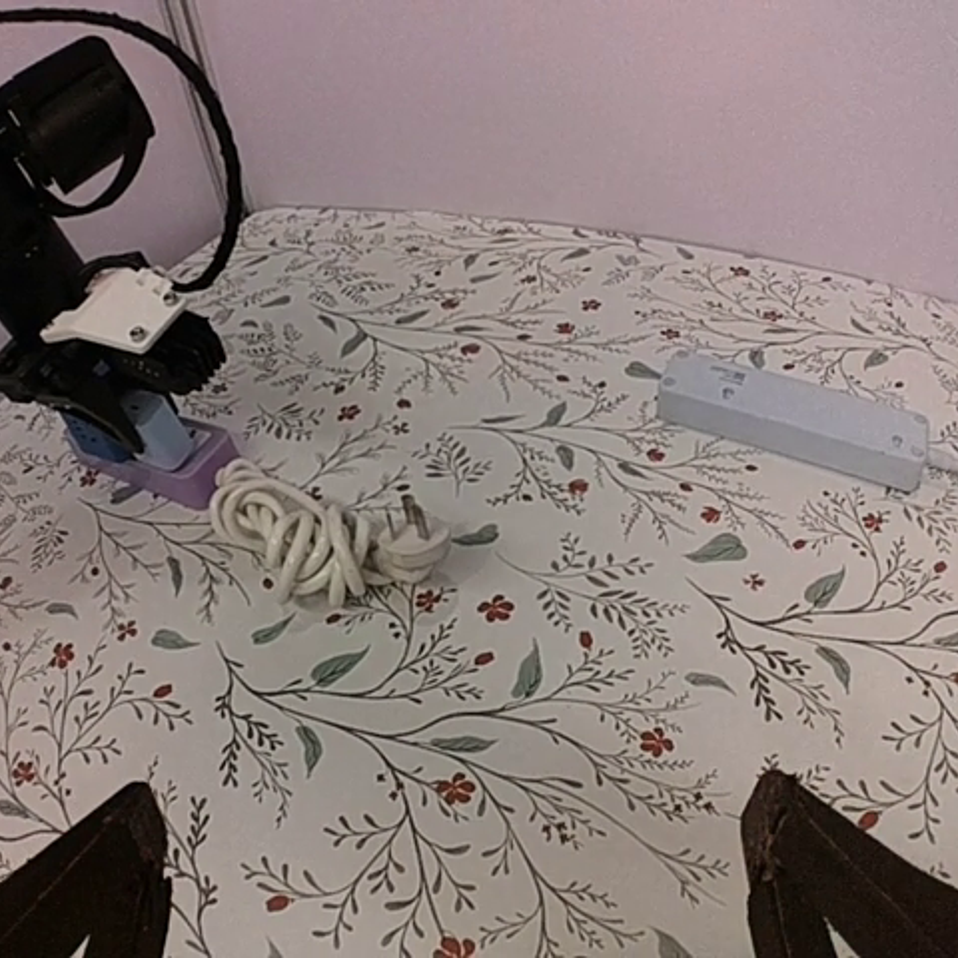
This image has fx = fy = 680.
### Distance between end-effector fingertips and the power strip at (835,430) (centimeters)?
34.7 centimetres

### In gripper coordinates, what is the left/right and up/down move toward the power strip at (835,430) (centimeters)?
22.4 centimetres right, then 3.5 centimetres down

